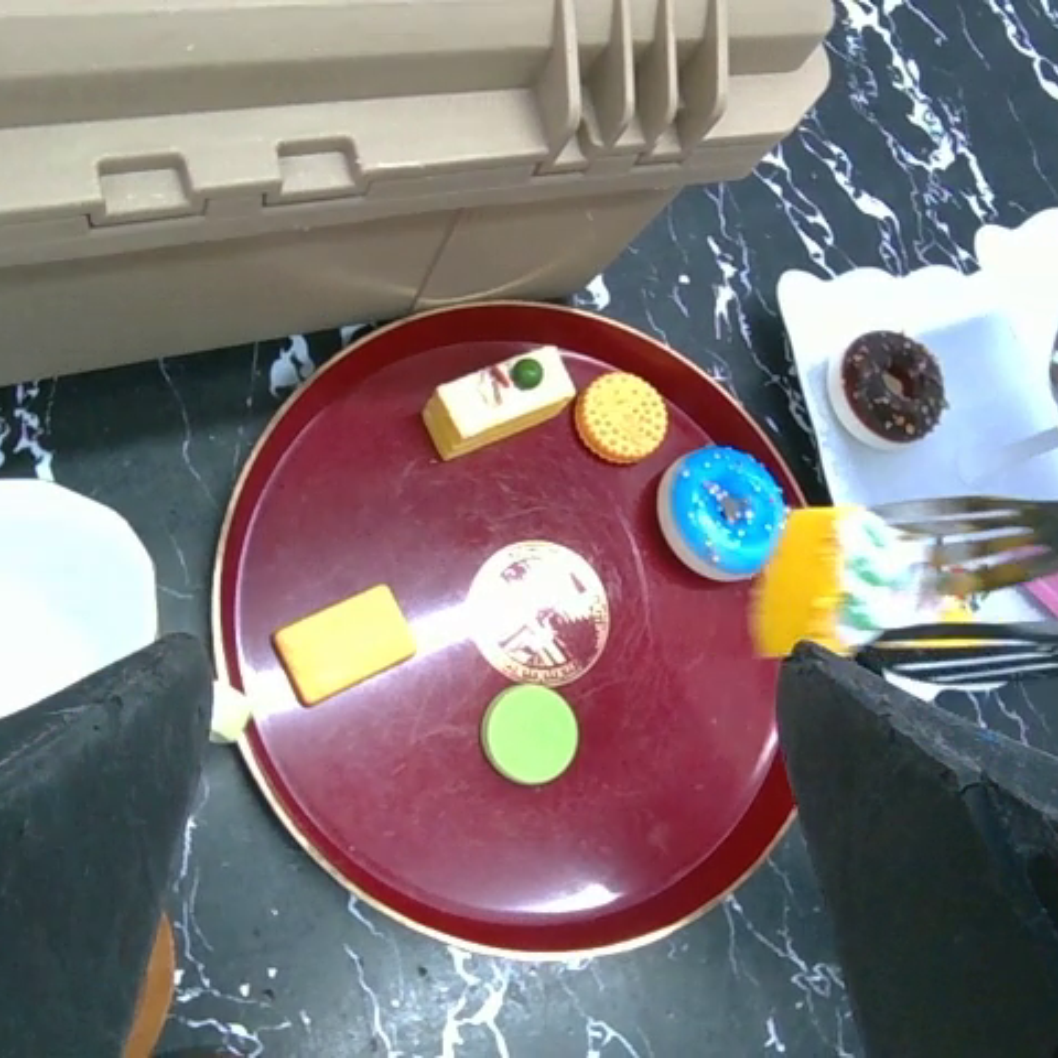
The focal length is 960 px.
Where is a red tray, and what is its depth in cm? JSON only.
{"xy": [565, 869], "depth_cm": 42.8}
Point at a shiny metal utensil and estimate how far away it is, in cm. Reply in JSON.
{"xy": [1012, 541], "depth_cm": 26.9}
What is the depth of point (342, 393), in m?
0.45
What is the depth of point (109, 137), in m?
0.25
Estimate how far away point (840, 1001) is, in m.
0.46
